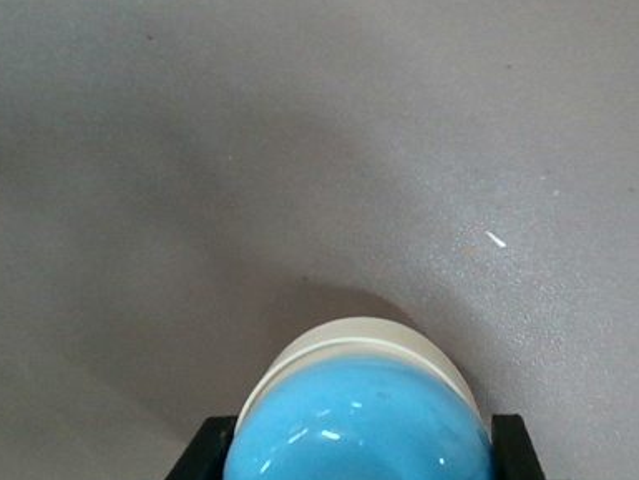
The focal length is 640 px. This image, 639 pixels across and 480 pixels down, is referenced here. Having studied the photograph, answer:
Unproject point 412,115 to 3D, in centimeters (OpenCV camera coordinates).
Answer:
(2.5, -3.3, 16.6)

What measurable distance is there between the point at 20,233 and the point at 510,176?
0.126 meters

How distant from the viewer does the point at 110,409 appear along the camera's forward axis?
17.5 centimetres

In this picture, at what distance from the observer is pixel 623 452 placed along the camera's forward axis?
174mm

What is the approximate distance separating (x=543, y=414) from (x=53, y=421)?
0.129 meters

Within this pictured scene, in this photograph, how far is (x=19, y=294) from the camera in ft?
0.567

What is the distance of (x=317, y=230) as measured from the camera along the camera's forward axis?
0.169 m

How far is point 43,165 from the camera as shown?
17.0 cm

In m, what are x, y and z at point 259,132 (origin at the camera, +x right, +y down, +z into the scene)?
(-0.015, -0.028, 0.168)

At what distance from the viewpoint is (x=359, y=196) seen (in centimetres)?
16.9

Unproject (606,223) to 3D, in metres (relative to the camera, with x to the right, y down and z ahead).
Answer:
(0.079, -0.004, 0.168)

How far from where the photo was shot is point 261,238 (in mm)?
170

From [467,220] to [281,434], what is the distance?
0.245ft

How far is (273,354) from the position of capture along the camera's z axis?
0.173m

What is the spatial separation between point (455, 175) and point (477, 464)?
0.242 ft

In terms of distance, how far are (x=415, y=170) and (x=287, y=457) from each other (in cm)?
7.9

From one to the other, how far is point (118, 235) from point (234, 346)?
41 millimetres

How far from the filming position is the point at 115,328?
173mm
